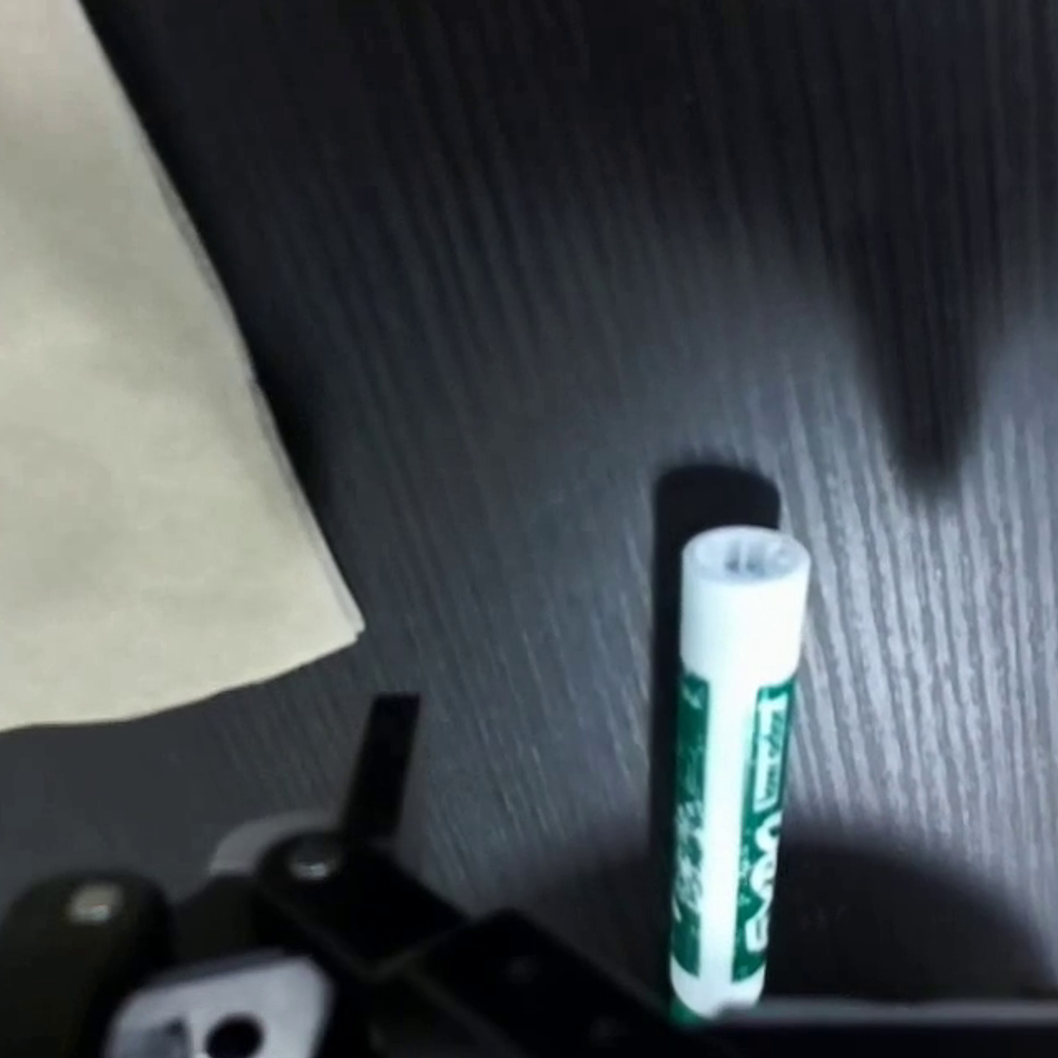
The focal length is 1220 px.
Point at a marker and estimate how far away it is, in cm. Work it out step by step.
Location: (743, 562)
Edges: (676, 772), (782, 776)
Span in pixels = sqrt((782 - 676)^2 + (776 - 772)^2) = 106 px
Actual span ≈ 1.6 cm
Distance = focal length * actual span / span in pixels = 1220 * 1.6 / 106 = 18.4 cm
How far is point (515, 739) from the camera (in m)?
0.203
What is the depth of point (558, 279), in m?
0.163
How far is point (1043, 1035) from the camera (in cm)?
9.4
